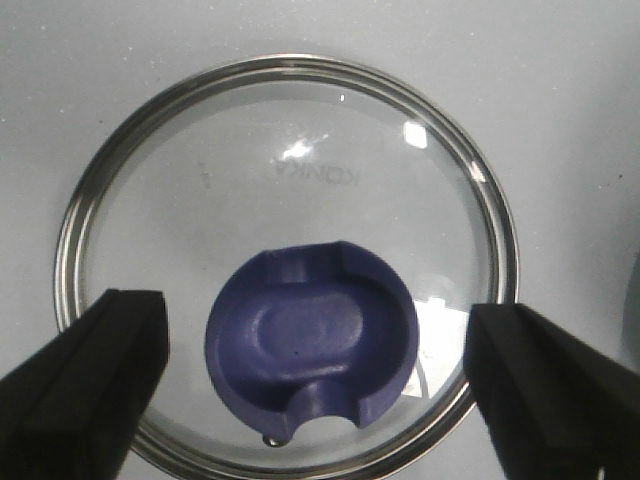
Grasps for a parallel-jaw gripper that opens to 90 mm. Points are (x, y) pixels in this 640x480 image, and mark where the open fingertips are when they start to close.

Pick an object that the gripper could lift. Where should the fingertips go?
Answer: [[185, 348], [422, 276]]

